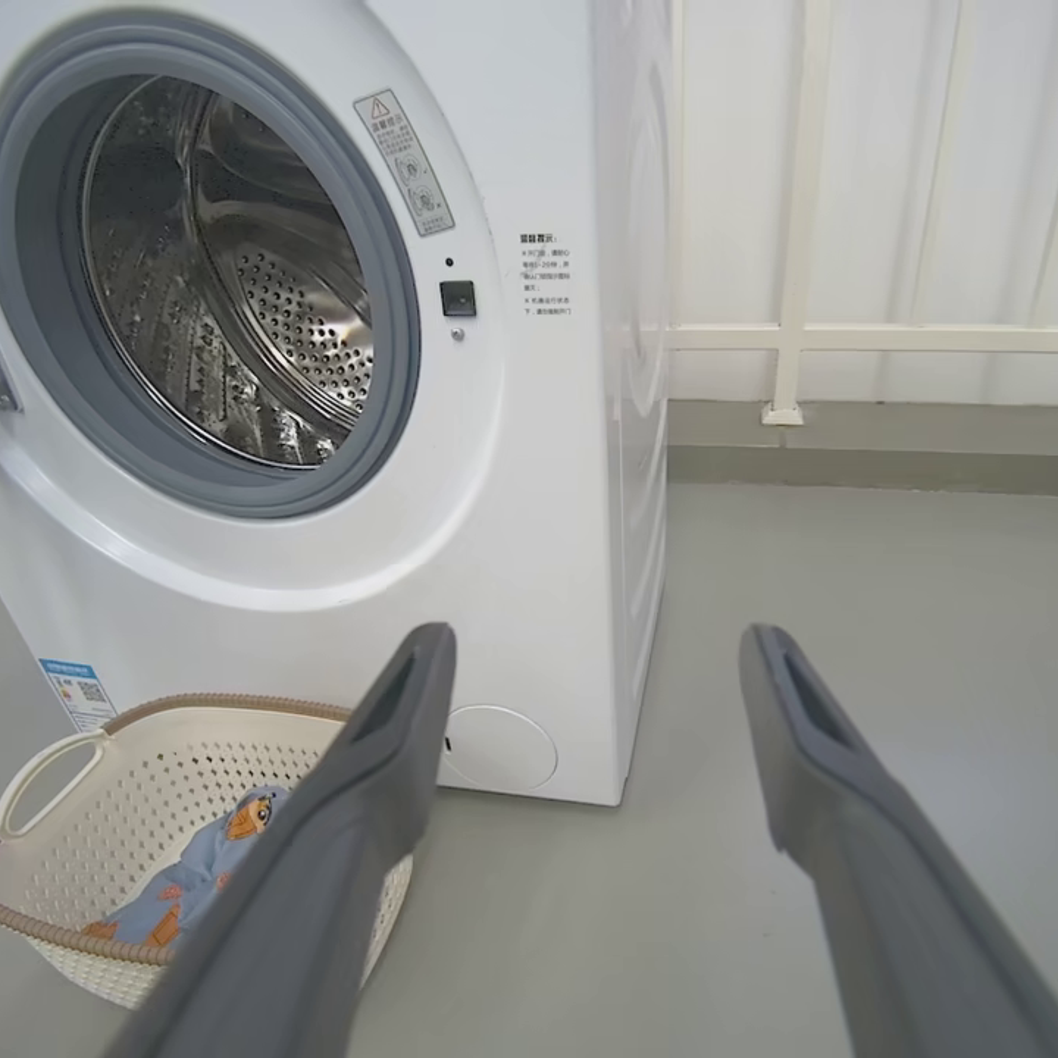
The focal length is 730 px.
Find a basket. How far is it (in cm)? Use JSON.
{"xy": [193, 747], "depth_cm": 61.5}
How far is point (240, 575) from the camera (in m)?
0.58
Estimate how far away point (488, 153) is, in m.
0.38
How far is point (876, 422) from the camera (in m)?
1.22
